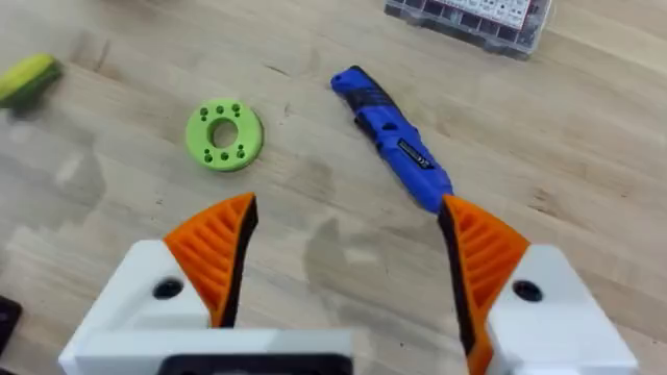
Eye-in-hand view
<question>Judging by the image, how wide do you think the green board at 225,159 is? Use inches. A rough figure will do. Leave out the unit.</question>
<answer>4</answer>
